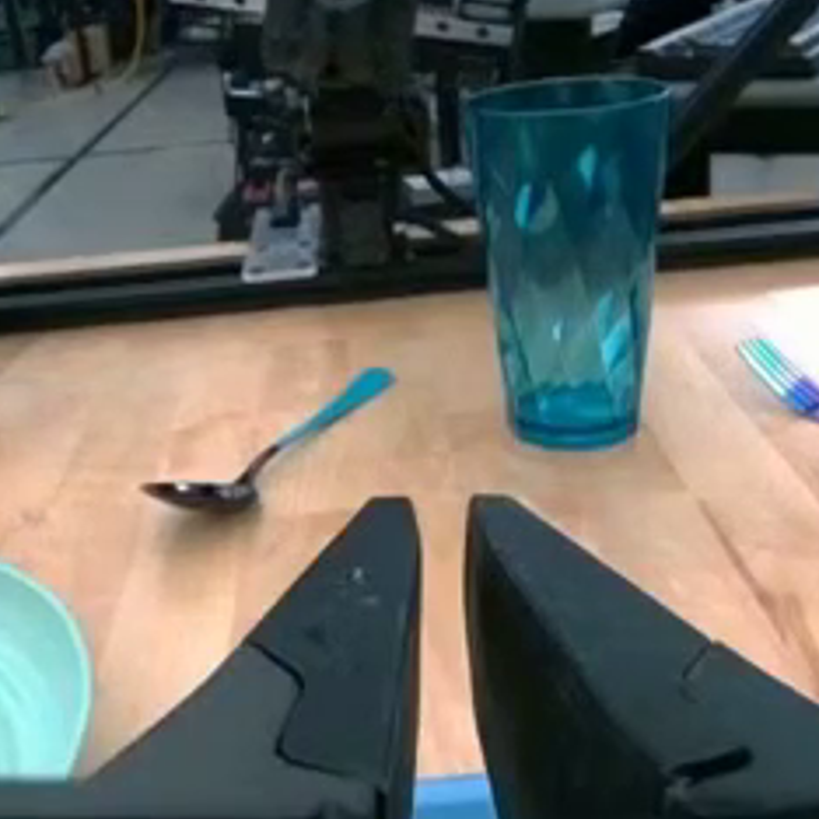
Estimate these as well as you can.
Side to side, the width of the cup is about 0.071 m.
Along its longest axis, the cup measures 0.168 m.
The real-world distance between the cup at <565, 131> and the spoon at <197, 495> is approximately 0.215 m.
